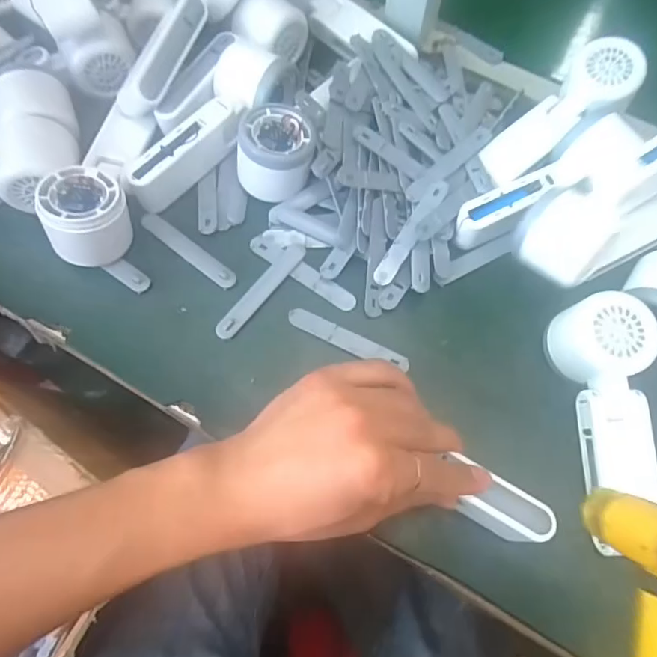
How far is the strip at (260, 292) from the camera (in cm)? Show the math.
Edge pixels: (301, 246), (218, 337)
Real size ≈ 9.3 cm
Apparent size = √((301 - 218)² + (337 - 246)²) = 123 px
Focal length ≈ 510 px
Distance from the camera = focal length · real size / apparent size = 510 · 9.3 / 123 = 38.6 cm
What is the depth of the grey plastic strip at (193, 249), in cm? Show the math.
Edge pixels: (143, 216), (234, 285)
Real size ≈ 8.9 cm
Apparent size = √((234 - 143)² + (285 - 216)²) = 114 px
Distance from the camera = focal length · real size / apparent size = 510 · 8.9 / 114 = 39.8 cm
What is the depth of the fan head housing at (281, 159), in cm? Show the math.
Edge pixels: (277, 104), (277, 203)
Real size ≈ 7.8 cm
Apparent size = 203 - 104 = 99 px
Distance from the camera = focal length · real size / apparent size = 510 · 7.8 / 99 = 40.2 cm
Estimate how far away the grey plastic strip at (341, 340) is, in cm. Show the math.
Edge pixels: (288, 312), (408, 370)
Real size ≈ 9.7 cm
Apparent size = √((408 - 288)² + (370 - 312)²) = 133 px
Distance from the camera = focal length · real size / apparent size = 510 · 9.7 / 133 = 37.2 cm
